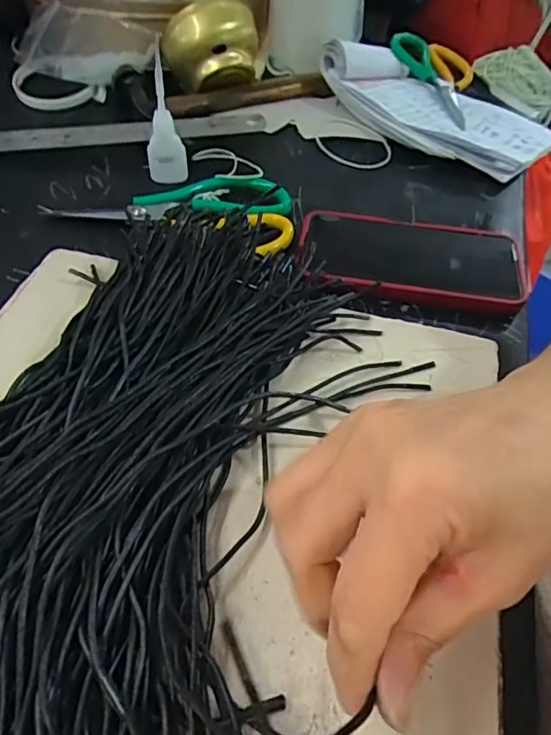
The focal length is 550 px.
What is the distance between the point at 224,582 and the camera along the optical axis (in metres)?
0.238

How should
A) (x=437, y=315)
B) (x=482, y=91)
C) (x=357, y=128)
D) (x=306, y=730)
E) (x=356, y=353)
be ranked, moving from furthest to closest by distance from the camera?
(x=482, y=91) → (x=357, y=128) → (x=437, y=315) → (x=356, y=353) → (x=306, y=730)

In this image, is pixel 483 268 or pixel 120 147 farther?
pixel 120 147

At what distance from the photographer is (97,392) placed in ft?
0.852

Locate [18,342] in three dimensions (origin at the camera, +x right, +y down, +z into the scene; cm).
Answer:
(-14.8, -1.4, 31.6)

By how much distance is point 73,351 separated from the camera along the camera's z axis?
0.902 feet

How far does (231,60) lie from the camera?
0.522 metres

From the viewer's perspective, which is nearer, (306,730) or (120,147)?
(306,730)

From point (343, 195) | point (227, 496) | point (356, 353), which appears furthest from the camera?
point (343, 195)

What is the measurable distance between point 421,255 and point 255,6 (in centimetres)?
40.4

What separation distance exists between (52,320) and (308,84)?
1.281 ft

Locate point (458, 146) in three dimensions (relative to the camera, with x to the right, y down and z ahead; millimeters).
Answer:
(171, -207, 510)

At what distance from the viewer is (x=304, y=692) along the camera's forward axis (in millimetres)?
213

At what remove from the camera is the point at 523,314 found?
15.75 inches

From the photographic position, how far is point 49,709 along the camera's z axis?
0.615 feet

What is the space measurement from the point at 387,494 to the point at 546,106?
67.4 cm

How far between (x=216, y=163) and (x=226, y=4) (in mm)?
155

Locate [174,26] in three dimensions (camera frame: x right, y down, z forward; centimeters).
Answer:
(-9.6, -32.4, 51.9)

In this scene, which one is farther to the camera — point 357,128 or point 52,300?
point 357,128

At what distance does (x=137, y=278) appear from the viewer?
30.4cm

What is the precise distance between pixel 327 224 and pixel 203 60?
23.7 centimetres

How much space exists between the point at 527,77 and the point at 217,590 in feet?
2.173

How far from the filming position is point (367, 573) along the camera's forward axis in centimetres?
15.0
